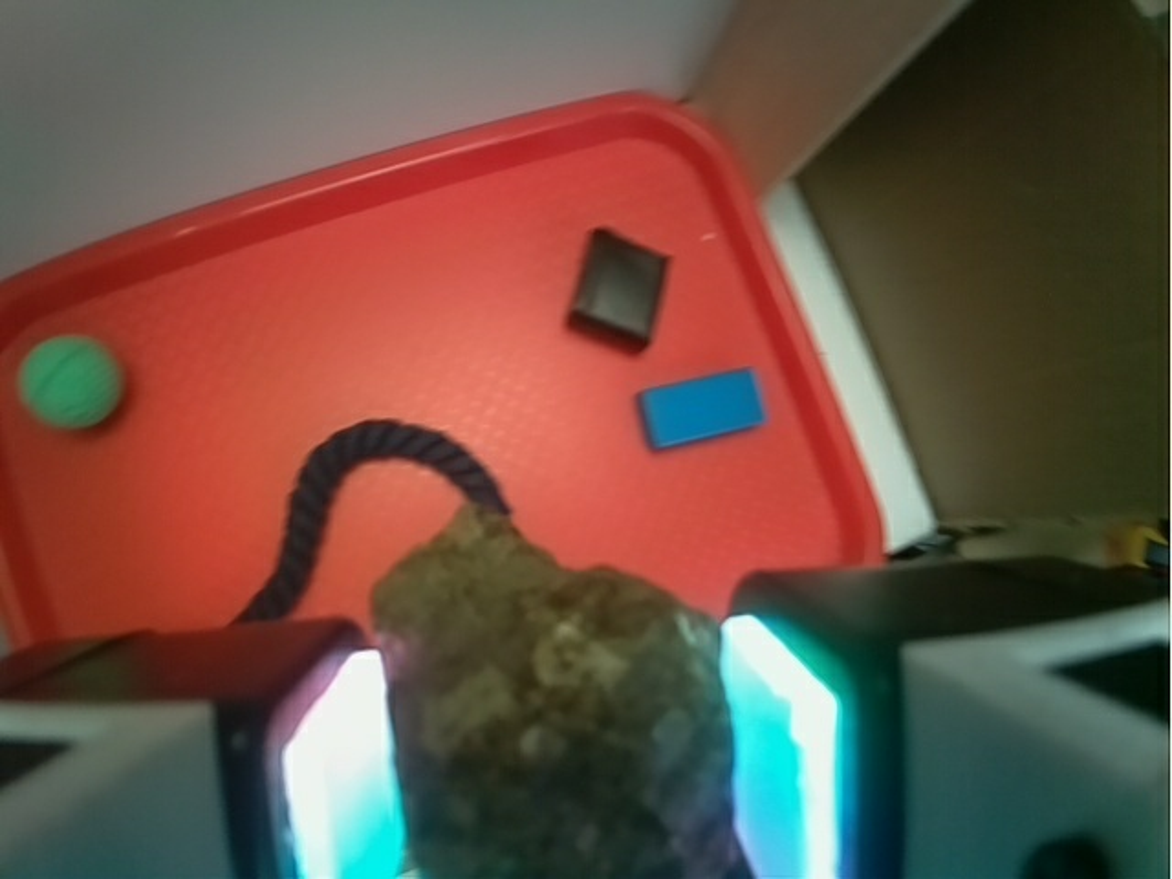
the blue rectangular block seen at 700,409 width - 3cm
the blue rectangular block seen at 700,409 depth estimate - 29cm
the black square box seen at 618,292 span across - 4cm
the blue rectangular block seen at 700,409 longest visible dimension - 6cm
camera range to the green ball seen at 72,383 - 25cm
